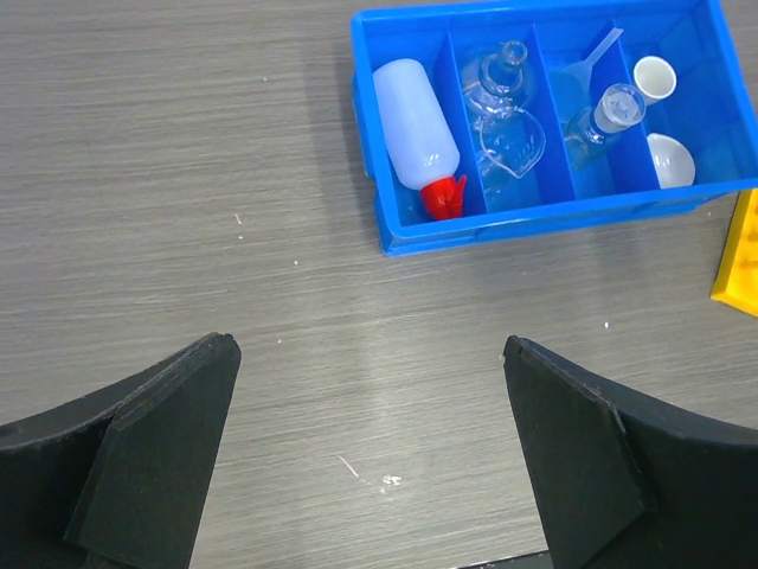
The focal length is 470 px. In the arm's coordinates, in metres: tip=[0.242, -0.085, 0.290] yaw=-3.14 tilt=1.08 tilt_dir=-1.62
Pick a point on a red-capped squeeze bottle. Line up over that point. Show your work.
Red-capped squeeze bottle: at (413, 132)
Going straight down, the gripper lands at: (340, 367)
Gap right in the picture ≈ 0.058 m
Gap up in the picture ≈ 0.199 m
Picture right, in the arm's axes = (cos(yaw), sin(yaw)) = (cos(-3.14), sin(-3.14)) = (-1.000, -0.002)
Picture up, in the arm's axes = (-sin(yaw), cos(yaw)) = (0.002, -1.000)
Move = gap right · picture right + gap up · picture up = 0.058 · (-1.000, -0.002) + 0.199 · (0.002, -1.000) = (-0.058, -0.199) m
Goal = tip + move = (0.242, -0.085) + (-0.058, -0.199) = (0.184, -0.284) m
Distance to move = √((-0.058)² + (-0.199)²) = 0.207 m
Lined up before moving (within 0.02 m)? 0.207 ≥ 0.02, so no
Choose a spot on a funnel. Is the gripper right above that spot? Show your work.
Funnel: at (590, 65)
Going straight down, the gripper lands at: (340, 367)
Gap right in the picture ≈ 0.228 m
Gap up in the picture ≈ 0.279 m
Picture right, in the arm's axes = (cos(yaw), sin(yaw)) = (cos(-3.14), sin(-3.14)) = (-1.000, -0.002)
Picture up, in the arm's axes = (-sin(yaw), cos(yaw)) = (0.002, -1.000)
Move = gap right · picture right + gap up · picture up = 0.228 · (-1.000, -0.002) + 0.279 · (0.002, -1.000) = (-0.227, -0.279) m
Goal = tip + move = (0.242, -0.085) + (-0.227, -0.279) = (0.015, -0.364) m
Distance to move = √((-0.227)² + (-0.279)²) = 0.360 m
Lined up (within 0.02 m)? 0.360 ≥ 0.02, so no
